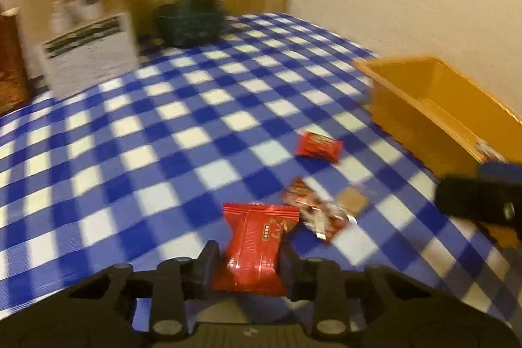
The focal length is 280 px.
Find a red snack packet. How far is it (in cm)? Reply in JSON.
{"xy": [257, 246], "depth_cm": 14.7}
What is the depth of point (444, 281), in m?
0.167
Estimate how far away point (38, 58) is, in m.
0.260
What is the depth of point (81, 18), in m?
0.259
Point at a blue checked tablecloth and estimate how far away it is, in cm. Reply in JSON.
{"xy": [144, 151], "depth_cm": 24.9}
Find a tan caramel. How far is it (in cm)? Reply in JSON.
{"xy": [351, 201], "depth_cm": 20.6}
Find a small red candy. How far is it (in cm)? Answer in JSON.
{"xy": [319, 146], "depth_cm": 24.5}
